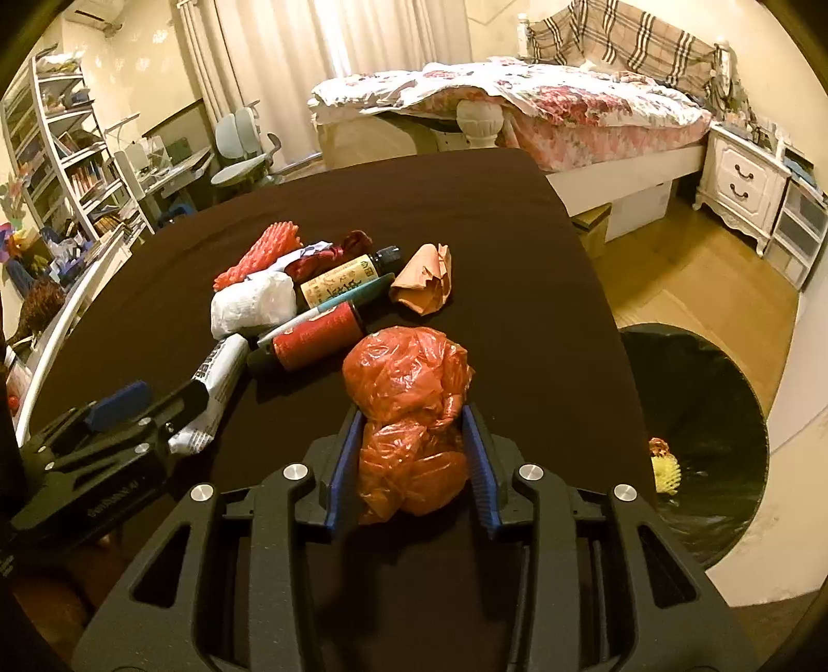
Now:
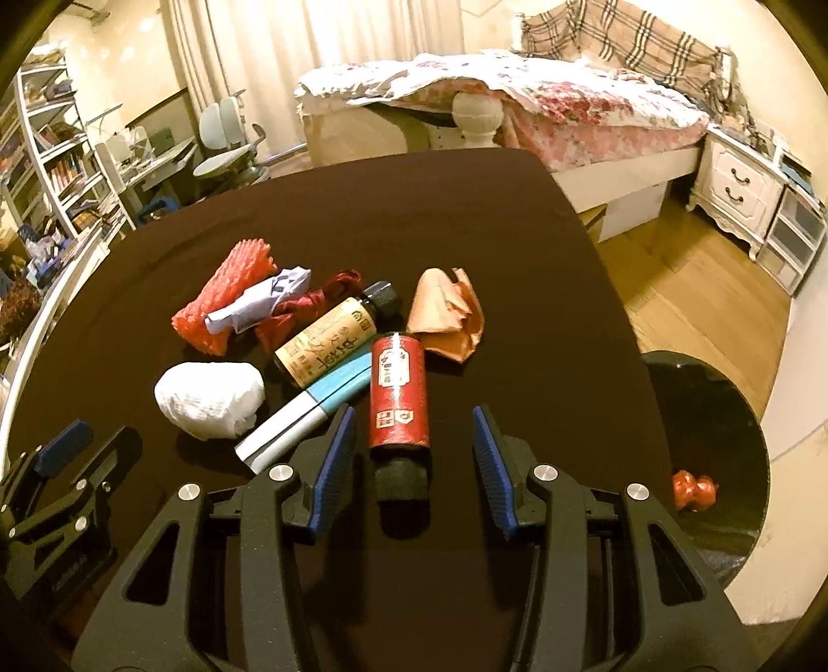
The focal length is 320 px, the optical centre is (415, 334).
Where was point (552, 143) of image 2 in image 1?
[553, 145]
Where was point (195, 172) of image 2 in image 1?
[213, 180]
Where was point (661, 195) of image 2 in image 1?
[667, 195]
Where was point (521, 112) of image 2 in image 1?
[521, 117]
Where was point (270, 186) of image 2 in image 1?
[290, 186]
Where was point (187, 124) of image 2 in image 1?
[203, 134]
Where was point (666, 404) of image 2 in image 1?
[660, 376]
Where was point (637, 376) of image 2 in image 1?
[601, 312]
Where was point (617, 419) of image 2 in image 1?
[582, 342]
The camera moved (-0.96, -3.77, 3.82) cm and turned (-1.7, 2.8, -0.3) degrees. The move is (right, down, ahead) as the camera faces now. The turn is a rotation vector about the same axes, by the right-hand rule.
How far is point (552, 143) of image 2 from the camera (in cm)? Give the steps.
Match in image 1: (553, 145)
Lens distortion: too large to triangulate
Estimated depth: about 58.6 cm
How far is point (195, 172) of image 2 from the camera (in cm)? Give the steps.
Match in image 1: (213, 180)
Lens distortion: too large to triangulate
Estimated depth: about 160.7 cm
